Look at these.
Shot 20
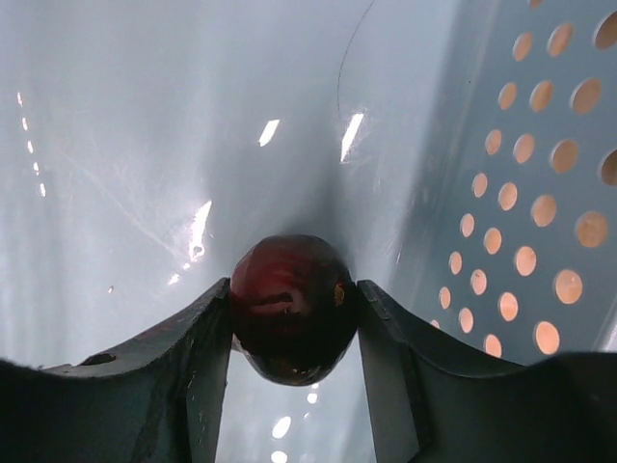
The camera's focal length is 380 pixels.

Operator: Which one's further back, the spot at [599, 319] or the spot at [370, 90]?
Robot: That would be the spot at [370, 90].
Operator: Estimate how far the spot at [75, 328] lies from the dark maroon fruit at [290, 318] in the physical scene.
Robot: Roughly 9.9 cm.
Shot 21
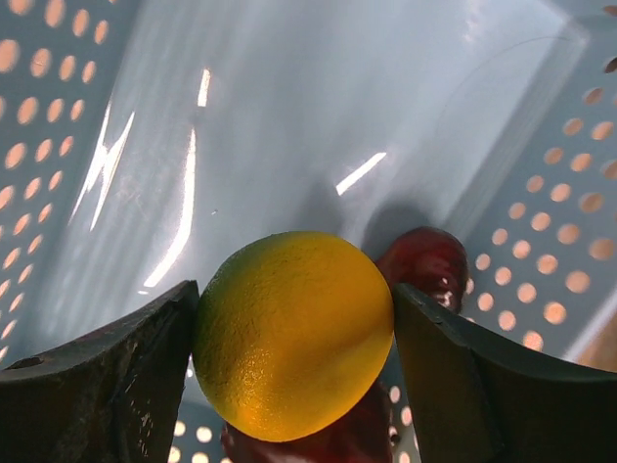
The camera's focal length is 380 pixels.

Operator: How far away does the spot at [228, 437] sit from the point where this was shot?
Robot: It's 18.0 cm away.
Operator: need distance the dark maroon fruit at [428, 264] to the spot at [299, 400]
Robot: ~8.6 cm
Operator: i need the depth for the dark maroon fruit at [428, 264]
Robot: The dark maroon fruit at [428, 264] sits about 16.9 cm away.
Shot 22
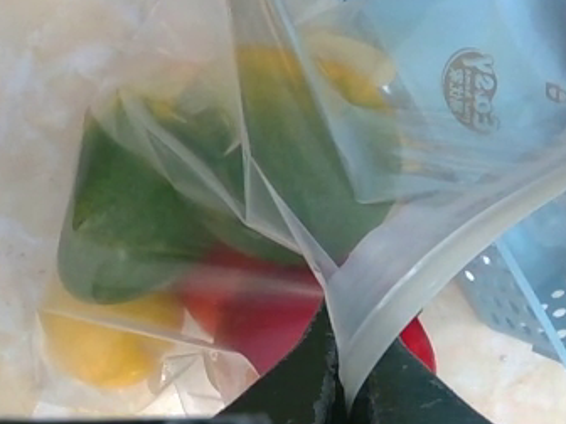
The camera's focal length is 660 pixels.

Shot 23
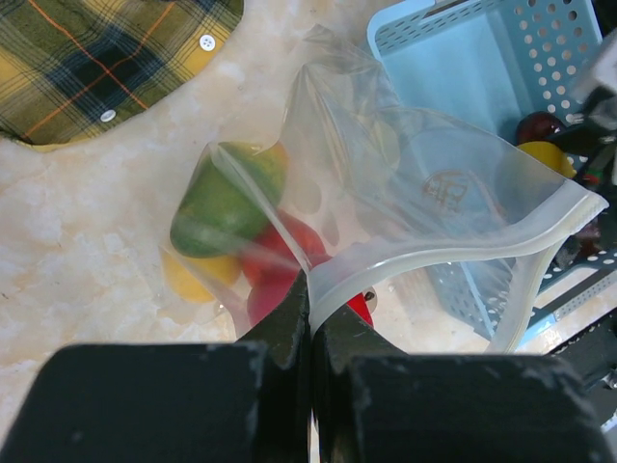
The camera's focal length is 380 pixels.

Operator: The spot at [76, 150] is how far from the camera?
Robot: The spot at [76, 150] sits about 30.3 cm away.
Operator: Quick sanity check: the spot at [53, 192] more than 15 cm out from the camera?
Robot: Yes
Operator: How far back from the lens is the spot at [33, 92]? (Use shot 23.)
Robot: About 28.5 cm.
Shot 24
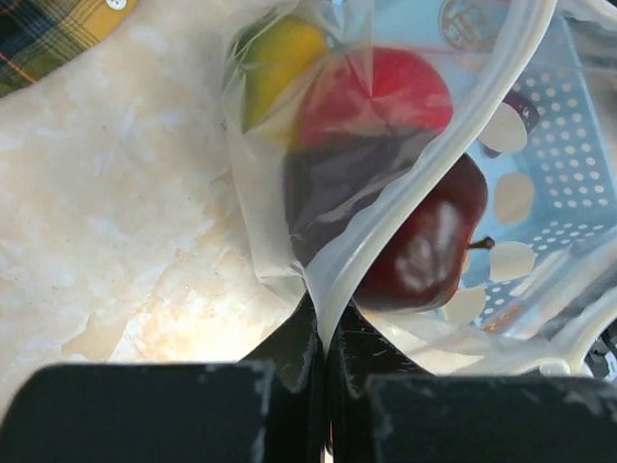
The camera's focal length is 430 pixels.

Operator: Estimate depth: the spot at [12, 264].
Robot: The spot at [12, 264] sits about 27.8 cm away.
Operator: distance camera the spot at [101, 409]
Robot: It's 3.3 cm away.
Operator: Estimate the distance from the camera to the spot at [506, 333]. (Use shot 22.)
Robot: I'd say 36.9 cm.
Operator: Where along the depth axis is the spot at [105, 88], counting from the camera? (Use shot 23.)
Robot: 30.3 cm.
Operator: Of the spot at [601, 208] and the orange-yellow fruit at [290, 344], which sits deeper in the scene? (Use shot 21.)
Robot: Looks like the spot at [601, 208].
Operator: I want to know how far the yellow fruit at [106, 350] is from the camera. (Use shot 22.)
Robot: Estimated at 32.1 cm.
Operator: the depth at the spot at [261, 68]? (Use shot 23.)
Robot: Its depth is about 33.6 cm.
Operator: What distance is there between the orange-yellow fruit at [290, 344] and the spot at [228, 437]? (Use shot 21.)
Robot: About 10.1 cm, straight-line.
